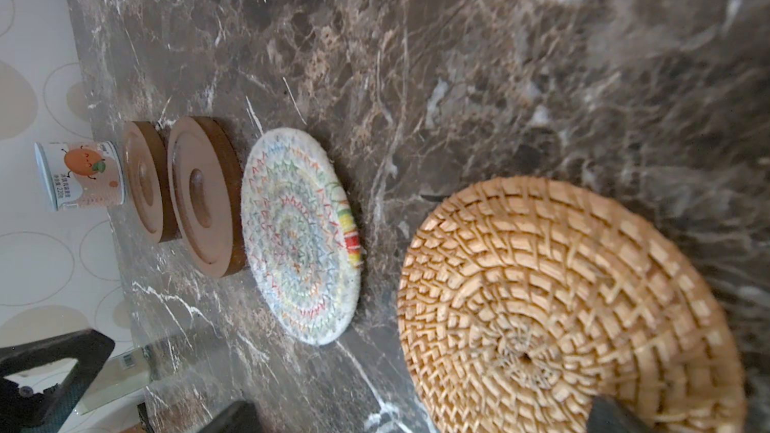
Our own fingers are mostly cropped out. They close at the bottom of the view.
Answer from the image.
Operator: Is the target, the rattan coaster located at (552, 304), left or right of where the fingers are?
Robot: right
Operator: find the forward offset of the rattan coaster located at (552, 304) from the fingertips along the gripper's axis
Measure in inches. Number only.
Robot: 0.7
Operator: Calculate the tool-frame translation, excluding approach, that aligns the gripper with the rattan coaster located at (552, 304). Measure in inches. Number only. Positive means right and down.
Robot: [1.5, -0.9]
